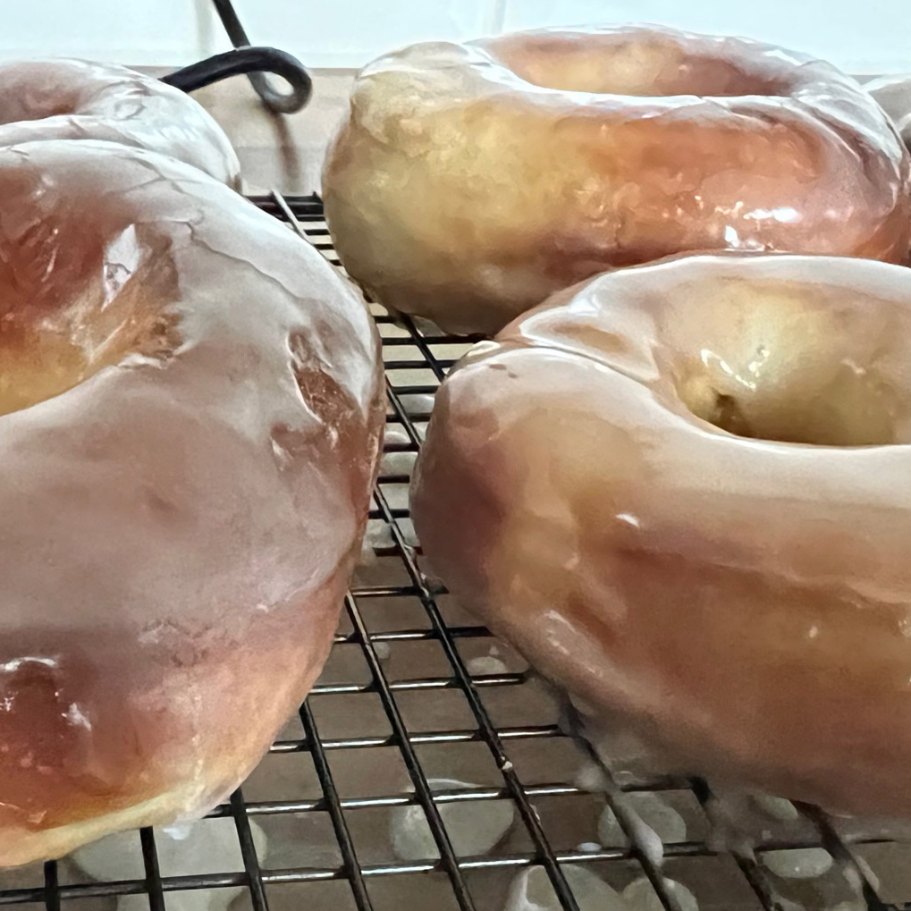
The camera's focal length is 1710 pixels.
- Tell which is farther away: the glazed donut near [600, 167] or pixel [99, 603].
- That would be the glazed donut near [600, 167].
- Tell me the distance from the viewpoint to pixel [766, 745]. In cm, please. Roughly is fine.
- The depth is 20 cm.
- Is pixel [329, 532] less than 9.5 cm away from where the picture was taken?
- no
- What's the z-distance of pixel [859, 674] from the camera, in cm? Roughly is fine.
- 20 cm, roughly.
